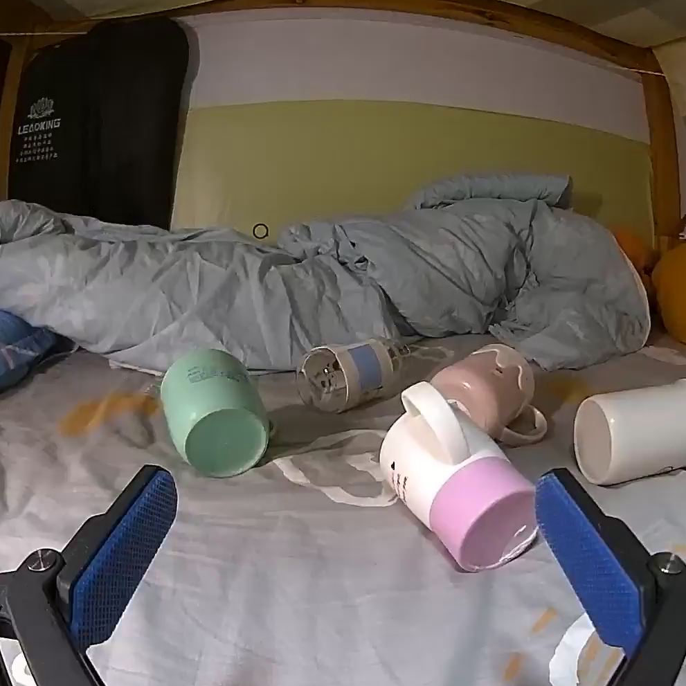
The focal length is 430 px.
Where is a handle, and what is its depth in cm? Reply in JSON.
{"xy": [421, 401], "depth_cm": 25.0}
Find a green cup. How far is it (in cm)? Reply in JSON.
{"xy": [217, 422], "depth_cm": 31.5}
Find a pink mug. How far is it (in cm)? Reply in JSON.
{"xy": [491, 385], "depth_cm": 36.1}
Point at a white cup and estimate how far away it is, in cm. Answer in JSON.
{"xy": [629, 435], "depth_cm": 26.6}
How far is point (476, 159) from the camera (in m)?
1.020
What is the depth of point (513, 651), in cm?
15.1
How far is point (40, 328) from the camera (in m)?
0.567
